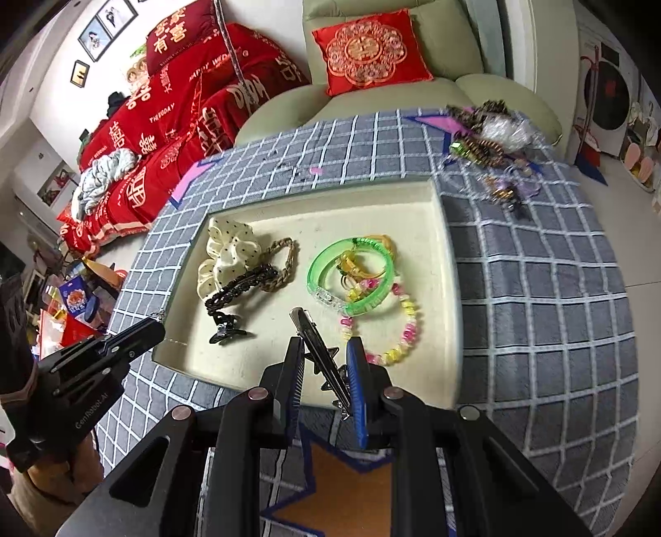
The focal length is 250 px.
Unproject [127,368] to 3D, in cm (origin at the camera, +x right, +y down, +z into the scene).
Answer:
(-13.8, 6.1, 13.2)

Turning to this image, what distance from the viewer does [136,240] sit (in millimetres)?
1653

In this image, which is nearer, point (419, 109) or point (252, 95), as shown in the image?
point (419, 109)

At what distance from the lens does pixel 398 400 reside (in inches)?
2.78

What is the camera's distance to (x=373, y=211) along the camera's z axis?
10.37 inches

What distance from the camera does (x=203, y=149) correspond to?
0.86 meters

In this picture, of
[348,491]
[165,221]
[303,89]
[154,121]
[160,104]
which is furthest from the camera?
[154,121]

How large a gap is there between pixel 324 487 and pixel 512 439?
149 mm

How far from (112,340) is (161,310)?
0.17 meters

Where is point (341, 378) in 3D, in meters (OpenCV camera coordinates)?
(0.009, 0.048, 0.120)

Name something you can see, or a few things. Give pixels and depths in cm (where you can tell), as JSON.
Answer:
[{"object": "bangle", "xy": [351, 277]}, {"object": "dark metal hair clip", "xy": [318, 351], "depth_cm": 12.5}, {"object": "cream tray", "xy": [448, 289], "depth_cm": 18.1}, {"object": "table", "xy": [537, 289], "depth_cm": 16.7}, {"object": "scrunchie", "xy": [227, 252], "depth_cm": 25.1}, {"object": "bead bracelet", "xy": [397, 331]}]

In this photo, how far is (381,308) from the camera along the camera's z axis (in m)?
0.21

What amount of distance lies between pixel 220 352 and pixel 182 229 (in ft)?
0.87

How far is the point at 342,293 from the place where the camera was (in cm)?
22.7

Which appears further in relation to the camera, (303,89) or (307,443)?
(303,89)

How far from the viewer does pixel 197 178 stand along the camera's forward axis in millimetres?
485

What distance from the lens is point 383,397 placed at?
0.07 metres

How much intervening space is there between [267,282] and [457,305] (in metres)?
0.18
